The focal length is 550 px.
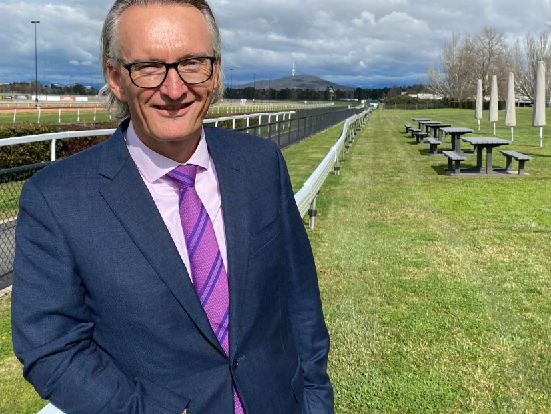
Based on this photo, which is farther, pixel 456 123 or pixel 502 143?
pixel 456 123

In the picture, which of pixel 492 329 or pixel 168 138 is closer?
pixel 168 138

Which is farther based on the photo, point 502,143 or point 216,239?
point 502,143

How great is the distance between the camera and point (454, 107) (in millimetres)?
77043

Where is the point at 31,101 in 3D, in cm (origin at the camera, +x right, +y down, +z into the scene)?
(-3170, -1374, 6892)

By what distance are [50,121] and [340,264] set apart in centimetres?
2761

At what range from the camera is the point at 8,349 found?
12.1ft

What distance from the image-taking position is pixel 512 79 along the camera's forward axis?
17.4 meters

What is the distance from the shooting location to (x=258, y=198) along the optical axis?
144 cm

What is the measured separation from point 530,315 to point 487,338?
2.05 ft

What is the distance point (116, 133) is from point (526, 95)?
242ft

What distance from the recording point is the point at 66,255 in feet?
3.77

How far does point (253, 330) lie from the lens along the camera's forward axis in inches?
52.7

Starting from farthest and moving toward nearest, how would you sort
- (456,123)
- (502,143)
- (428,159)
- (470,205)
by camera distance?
(456,123)
(428,159)
(502,143)
(470,205)

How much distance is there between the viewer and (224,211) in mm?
1345

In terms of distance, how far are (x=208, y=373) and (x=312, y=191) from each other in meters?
4.91

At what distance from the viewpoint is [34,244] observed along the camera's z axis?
3.78ft

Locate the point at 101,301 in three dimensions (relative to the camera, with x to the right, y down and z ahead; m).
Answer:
(-0.38, 0.20, 1.19)

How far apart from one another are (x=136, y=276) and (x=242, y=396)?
15.2 inches

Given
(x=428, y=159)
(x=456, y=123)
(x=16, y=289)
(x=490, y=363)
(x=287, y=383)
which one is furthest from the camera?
(x=456, y=123)

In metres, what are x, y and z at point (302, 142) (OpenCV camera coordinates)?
(1.03, -2.47, 20.88)

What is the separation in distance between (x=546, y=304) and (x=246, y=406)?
3946mm

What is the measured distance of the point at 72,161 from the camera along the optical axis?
129 centimetres
